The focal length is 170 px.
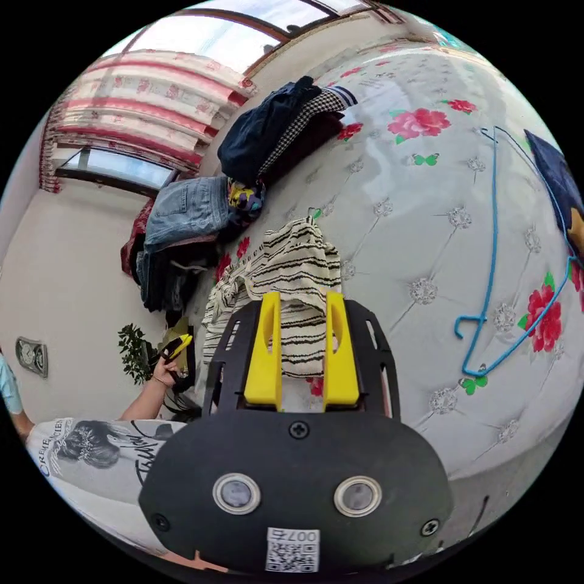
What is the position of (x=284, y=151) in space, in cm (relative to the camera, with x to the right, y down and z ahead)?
(-2.4, -38.7, 35.9)

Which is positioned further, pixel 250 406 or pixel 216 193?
pixel 216 193

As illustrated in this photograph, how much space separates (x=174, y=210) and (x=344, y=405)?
26.47 inches

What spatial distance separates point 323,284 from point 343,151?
309 millimetres

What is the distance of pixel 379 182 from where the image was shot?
0.722ft

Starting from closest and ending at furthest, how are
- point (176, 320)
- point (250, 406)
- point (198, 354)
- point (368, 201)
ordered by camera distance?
point (250, 406) → point (368, 201) → point (198, 354) → point (176, 320)

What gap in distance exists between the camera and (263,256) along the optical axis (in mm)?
396

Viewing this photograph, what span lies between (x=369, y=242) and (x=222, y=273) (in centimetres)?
51.9

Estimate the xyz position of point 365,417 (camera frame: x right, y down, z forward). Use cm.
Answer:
(2.4, 4.0, 4.6)

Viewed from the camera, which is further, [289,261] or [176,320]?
[176,320]

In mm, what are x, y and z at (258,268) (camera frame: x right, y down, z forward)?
(-87, -70, 412)

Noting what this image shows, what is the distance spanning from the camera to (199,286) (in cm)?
79.2

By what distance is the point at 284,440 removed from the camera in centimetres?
4.1

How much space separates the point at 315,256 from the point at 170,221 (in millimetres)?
514

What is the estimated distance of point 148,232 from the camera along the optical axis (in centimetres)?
42.9

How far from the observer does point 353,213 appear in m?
0.25

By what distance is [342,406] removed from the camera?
0.189 ft

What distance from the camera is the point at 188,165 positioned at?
1029mm

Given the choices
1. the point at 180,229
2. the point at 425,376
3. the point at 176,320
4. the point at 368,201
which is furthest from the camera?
the point at 176,320

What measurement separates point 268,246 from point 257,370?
34.0cm

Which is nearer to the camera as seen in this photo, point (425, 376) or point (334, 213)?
point (425, 376)

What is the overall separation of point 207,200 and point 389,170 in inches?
21.14

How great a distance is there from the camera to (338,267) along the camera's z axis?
0.25 m
